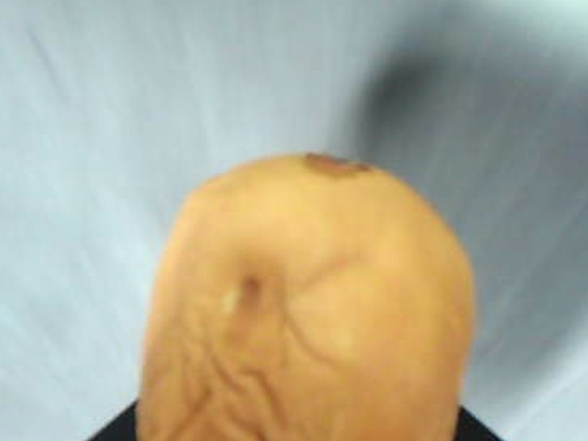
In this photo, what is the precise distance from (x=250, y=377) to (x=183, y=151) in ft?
0.299

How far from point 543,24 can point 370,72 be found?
3.4 centimetres

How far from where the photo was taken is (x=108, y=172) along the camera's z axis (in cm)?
17.1

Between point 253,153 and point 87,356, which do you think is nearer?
point 253,153

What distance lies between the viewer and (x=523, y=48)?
143 mm

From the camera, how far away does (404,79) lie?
0.494 feet

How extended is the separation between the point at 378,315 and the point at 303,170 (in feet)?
0.072

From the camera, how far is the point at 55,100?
169mm

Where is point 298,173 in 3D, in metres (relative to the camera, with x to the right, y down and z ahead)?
(0.001, -0.006, 0.093)

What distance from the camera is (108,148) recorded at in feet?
0.556

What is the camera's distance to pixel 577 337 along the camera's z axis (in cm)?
15.9

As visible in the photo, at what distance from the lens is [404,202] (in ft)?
0.313

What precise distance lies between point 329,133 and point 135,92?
0.045 metres

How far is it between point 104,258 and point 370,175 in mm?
101

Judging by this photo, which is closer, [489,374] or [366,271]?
[366,271]

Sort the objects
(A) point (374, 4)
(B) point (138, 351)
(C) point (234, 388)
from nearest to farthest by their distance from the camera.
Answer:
(C) point (234, 388)
(A) point (374, 4)
(B) point (138, 351)

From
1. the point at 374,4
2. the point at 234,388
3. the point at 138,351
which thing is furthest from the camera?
the point at 138,351

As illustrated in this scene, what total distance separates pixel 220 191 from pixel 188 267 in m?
0.011

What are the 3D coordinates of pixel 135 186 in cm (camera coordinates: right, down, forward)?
(-3.8, -0.8, 17.1)

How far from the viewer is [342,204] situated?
0.090m

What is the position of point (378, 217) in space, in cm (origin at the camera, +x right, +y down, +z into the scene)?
(1.1, 0.0, 9.1)

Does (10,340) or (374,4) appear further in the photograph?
(10,340)

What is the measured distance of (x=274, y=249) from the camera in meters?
0.086
